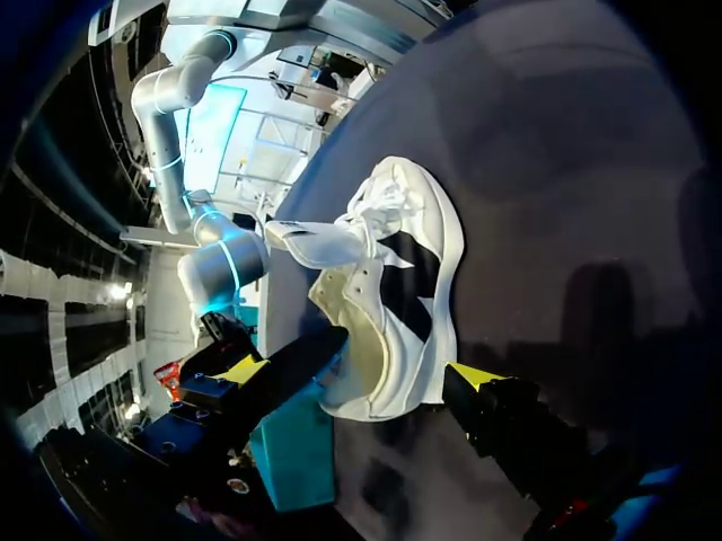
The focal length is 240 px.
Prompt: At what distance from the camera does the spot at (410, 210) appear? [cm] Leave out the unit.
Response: 22

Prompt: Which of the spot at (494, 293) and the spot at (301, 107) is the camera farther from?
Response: spot at (301, 107)

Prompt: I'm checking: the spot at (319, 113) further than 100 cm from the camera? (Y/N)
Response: Y

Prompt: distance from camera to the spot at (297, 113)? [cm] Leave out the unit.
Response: 290

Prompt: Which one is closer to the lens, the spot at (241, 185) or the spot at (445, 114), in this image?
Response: spot at (445, 114)

